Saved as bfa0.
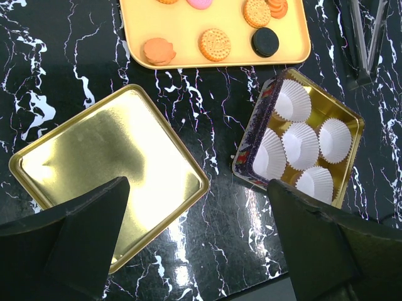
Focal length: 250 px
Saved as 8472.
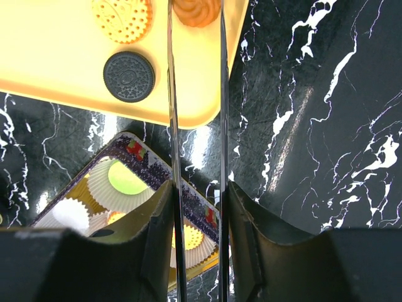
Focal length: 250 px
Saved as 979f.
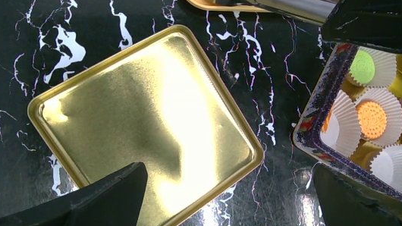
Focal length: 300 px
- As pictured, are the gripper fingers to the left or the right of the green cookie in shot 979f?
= left
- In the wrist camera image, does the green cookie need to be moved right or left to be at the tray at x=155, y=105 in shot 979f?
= left
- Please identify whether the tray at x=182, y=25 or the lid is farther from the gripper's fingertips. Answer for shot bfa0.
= tray
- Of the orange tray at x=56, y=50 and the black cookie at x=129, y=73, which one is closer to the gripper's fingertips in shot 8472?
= black cookie
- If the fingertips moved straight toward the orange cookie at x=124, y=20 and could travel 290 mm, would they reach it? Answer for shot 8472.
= yep
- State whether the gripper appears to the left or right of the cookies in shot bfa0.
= left
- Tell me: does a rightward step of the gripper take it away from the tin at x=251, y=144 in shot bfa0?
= nope
